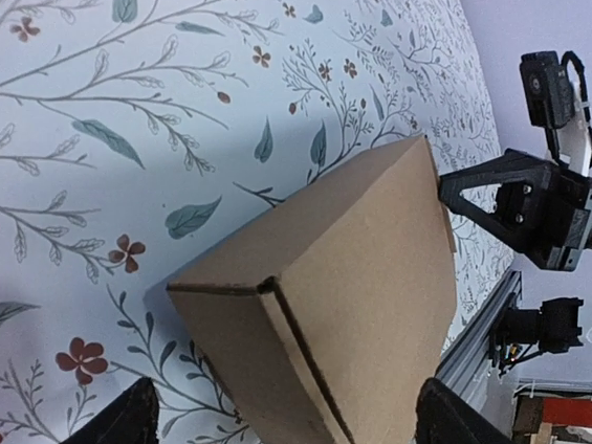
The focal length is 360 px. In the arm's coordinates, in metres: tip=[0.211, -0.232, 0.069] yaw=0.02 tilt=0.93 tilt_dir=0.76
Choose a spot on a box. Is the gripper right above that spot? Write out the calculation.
Box: pixel (319, 312)
Going straight down, the gripper lands at: (262, 392)
Offset right in the image ≈ 0.007 m
Offset up in the image ≈ 0.027 m
Image right, in the arm's axes = (cos(yaw), sin(yaw)) = (cos(0.02), sin(0.02)) = (1.000, 0.020)
Image up, in the arm's axes = (-sin(yaw), cos(yaw)) = (-0.020, 1.000)
Move = offset right × image right + offset up × image up = 0.007 × (1.000, 0.020) + 0.027 × (-0.020, 1.000) = (0.006, 0.027) m
New position = tip + move = (0.211, -0.232) + (0.006, 0.027) = (0.217, -0.205) m
Distance to move = √(0.006² + 0.027²) = 0.028 m
Lined up (within 0.02 m)? 0.028 ≥ 0.02, so no
